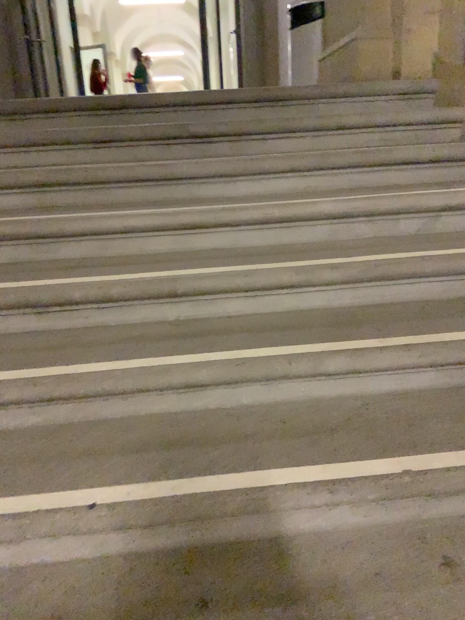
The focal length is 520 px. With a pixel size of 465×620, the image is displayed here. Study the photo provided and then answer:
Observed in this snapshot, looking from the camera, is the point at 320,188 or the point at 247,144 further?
the point at 247,144

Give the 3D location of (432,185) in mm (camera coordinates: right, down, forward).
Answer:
(822, -512, 2125)

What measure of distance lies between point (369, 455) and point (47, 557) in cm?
73

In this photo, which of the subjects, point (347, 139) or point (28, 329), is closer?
point (28, 329)

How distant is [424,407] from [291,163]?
1259mm

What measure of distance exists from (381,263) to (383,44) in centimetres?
165

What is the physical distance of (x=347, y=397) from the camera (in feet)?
4.59

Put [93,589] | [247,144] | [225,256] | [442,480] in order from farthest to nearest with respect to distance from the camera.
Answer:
[247,144] > [225,256] > [442,480] > [93,589]

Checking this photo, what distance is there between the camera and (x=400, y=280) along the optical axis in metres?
1.67

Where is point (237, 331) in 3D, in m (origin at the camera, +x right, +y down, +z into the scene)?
(0.02, 0.06, 1.54)

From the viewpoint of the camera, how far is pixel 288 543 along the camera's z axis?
1.14 meters

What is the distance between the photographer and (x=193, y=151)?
2.20 m

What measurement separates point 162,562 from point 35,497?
0.30 m

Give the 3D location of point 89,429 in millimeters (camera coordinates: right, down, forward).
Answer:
(-367, 304, 1330)

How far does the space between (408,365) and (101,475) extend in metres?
0.83

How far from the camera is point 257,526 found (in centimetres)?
114

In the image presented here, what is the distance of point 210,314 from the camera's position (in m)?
1.61

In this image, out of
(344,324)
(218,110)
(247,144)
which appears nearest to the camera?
(344,324)

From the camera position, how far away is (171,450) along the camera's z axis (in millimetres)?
1234

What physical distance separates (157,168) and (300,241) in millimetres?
708

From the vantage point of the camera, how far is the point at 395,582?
1029 millimetres

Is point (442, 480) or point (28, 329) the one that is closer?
point (442, 480)

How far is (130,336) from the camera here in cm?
152
